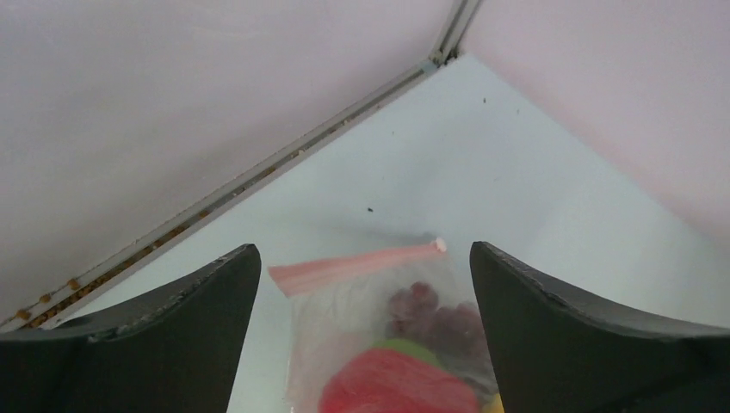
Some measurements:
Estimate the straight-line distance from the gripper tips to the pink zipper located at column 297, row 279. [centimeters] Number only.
20.5
